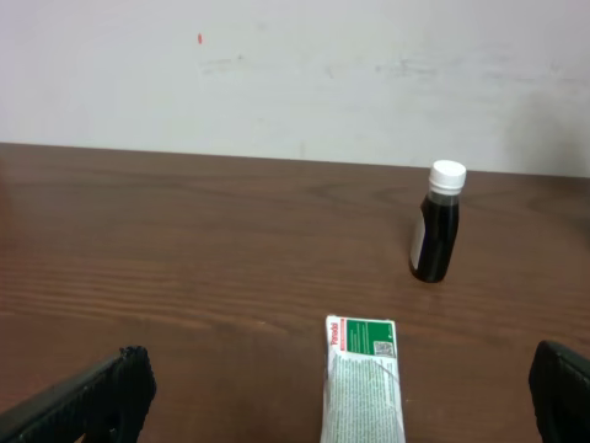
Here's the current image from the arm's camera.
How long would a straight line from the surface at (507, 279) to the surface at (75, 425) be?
0.395 metres
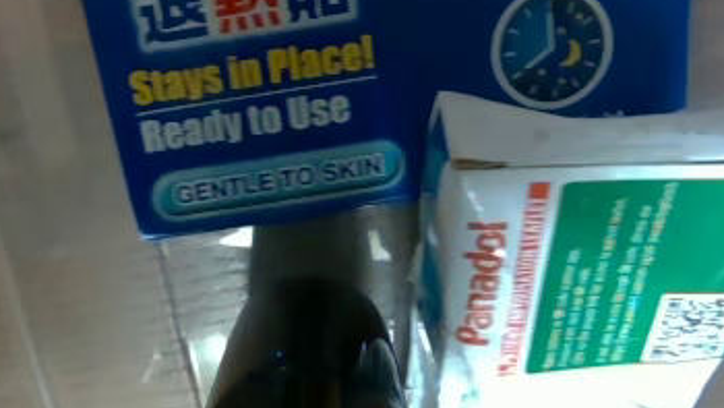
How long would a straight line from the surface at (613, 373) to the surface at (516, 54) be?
0.056 metres
